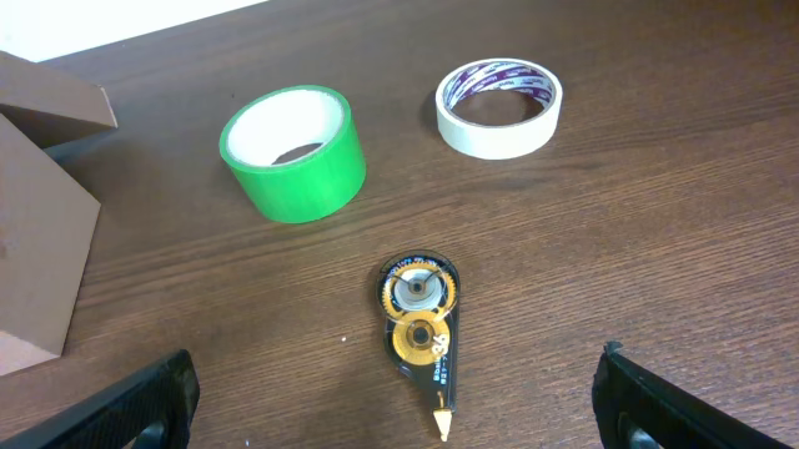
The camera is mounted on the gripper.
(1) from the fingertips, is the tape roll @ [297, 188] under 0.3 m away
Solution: Yes
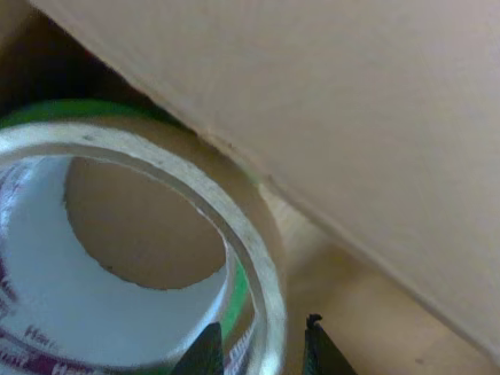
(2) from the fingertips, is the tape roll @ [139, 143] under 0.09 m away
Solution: Yes
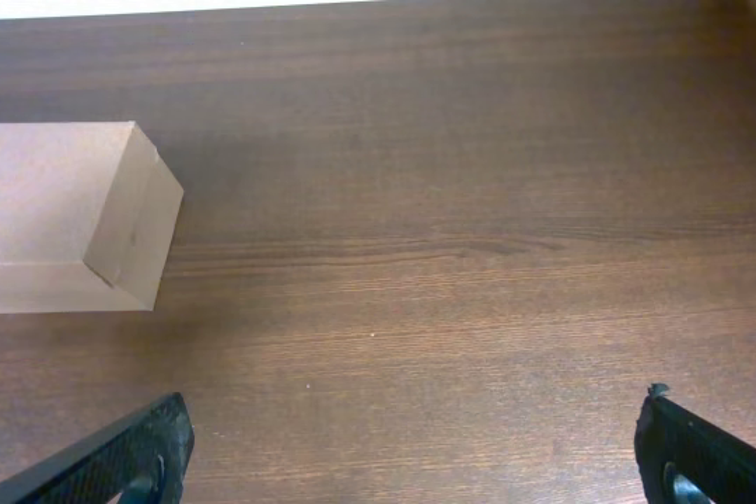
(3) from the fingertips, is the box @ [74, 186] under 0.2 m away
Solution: No
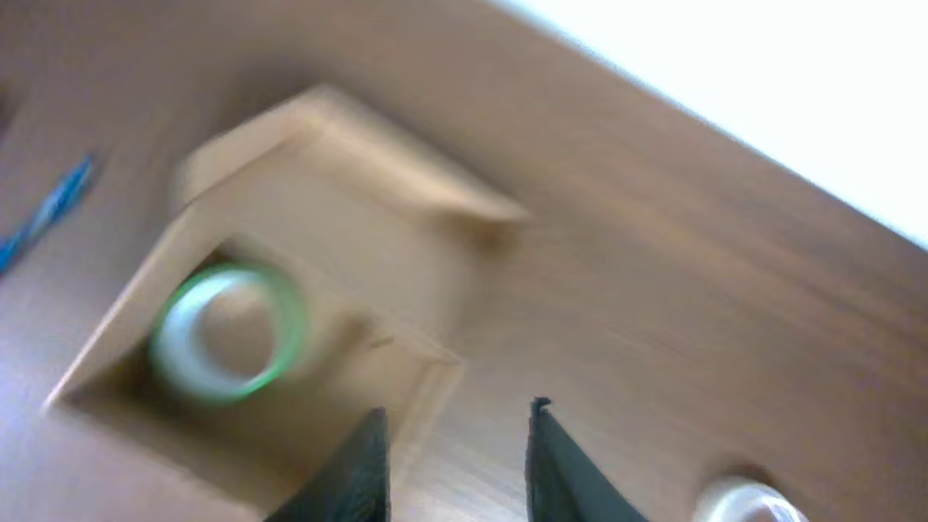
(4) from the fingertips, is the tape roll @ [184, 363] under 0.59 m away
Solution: Yes
